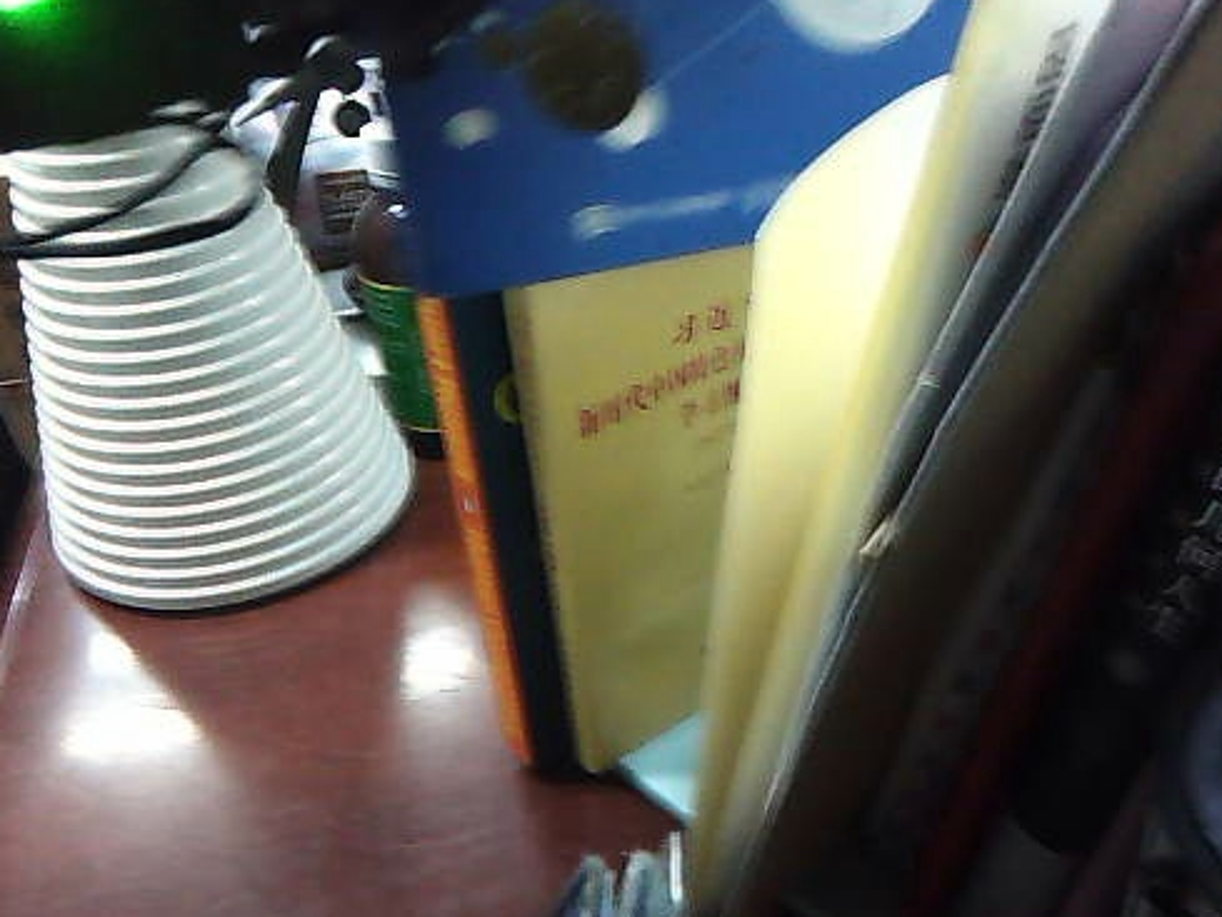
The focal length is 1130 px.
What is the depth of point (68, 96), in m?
0.219
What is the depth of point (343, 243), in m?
0.793
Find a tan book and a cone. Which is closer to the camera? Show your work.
Tan book: at (638, 500), depth ≈ 38.6 cm
Cone: at (201, 388), depth ≈ 48.8 cm
Compare the depths: 38.6 < 48.8
Closer: tan book
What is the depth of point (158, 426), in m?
0.489
